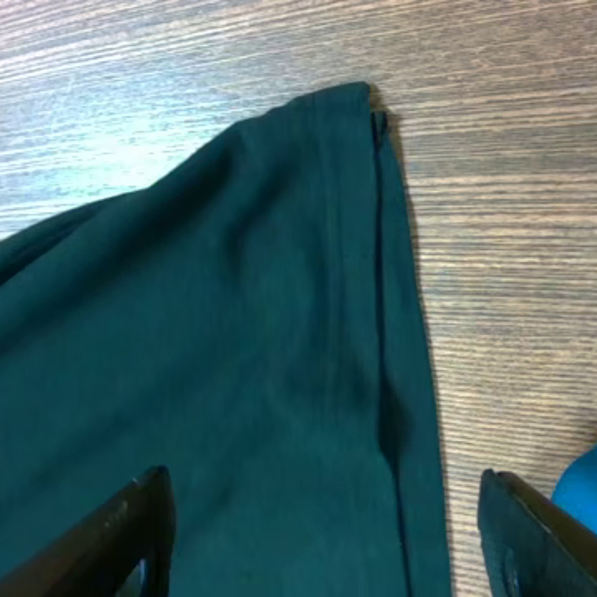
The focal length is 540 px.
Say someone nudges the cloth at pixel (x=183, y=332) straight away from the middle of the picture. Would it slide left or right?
left
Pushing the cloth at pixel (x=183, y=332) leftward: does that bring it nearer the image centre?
no
